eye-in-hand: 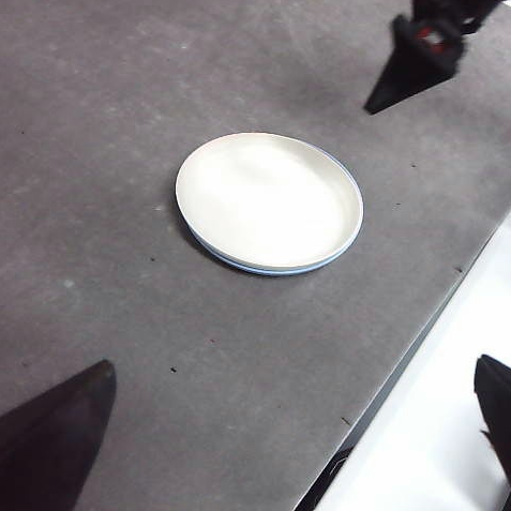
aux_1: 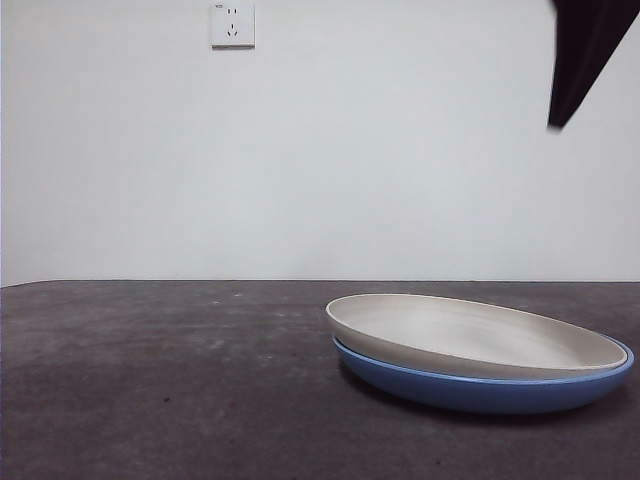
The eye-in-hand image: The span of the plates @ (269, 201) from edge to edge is 20.0cm.
